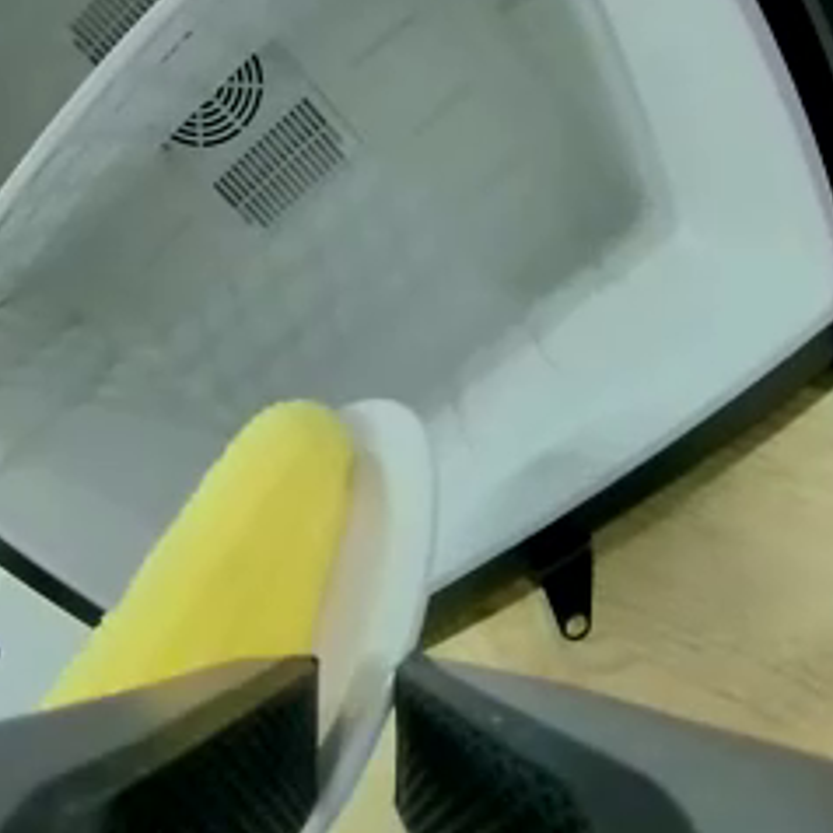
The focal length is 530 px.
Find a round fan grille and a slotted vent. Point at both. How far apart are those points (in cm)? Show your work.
Round fan grille: at (232, 110), depth ≈ 31.5 cm
Slotted vent: at (302, 145), depth ≈ 33.8 cm
Difference across the image ≈ 4.7 cm
Depth difference = 33.8 - 31.5 = 2.3 cm
Distance = √(difference across the image² + depth difference²) = √(4.7² + 2.3²) = 5.2 cm
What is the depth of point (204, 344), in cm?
40.4
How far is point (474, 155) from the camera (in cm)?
34.4
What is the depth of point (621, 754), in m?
0.07
